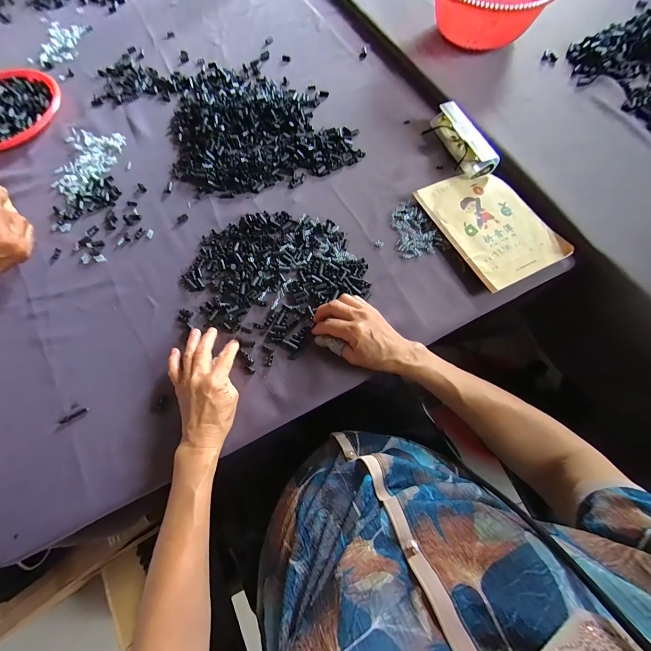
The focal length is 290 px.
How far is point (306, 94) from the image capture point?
58.3cm

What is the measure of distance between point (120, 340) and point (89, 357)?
0.153 feet

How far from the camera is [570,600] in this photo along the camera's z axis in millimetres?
178

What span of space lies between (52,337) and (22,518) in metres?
0.232

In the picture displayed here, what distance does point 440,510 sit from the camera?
0.840ft

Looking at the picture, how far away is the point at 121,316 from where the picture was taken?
1.416 ft

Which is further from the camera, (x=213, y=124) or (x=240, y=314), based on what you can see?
(x=213, y=124)

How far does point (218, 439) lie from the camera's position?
1.100ft

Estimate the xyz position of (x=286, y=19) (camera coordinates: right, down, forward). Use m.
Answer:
(-0.096, -0.756, 0.707)

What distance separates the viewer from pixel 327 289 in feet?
1.397

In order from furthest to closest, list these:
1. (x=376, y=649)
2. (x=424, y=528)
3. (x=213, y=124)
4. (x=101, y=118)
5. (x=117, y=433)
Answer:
(x=101, y=118), (x=213, y=124), (x=117, y=433), (x=424, y=528), (x=376, y=649)

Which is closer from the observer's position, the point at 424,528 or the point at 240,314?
the point at 424,528

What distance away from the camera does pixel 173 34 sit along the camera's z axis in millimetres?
684

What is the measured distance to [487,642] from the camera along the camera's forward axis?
0.589ft

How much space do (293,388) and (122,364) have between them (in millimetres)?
248

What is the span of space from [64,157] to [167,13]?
49.3 cm

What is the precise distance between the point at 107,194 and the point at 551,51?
2.992ft

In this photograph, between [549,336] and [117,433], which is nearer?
[117,433]

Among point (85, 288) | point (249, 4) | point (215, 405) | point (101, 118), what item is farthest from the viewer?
point (249, 4)

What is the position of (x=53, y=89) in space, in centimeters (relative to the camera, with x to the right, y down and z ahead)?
(-57.1, -49.6, 60.1)

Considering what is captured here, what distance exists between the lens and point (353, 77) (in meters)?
0.612

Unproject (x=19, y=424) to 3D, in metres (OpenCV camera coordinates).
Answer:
(-0.398, 0.128, 0.373)

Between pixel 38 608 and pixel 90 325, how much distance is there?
2.125 ft
